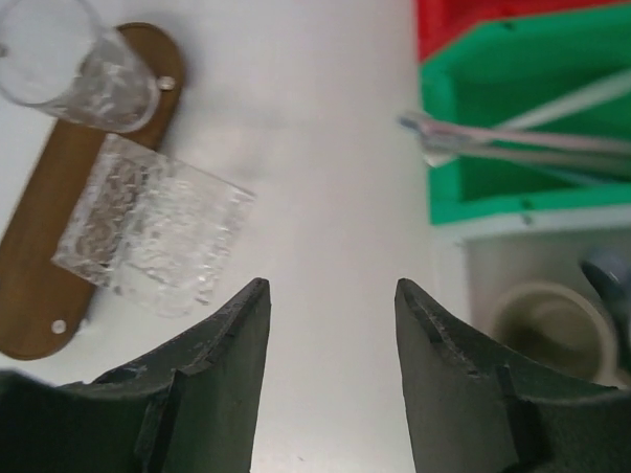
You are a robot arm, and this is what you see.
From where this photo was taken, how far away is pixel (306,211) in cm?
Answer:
37.2
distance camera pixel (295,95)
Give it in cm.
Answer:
38.3
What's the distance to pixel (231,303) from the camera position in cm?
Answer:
11.8
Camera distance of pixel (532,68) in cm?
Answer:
32.0
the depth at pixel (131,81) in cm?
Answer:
34.3
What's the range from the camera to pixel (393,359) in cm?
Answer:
34.5
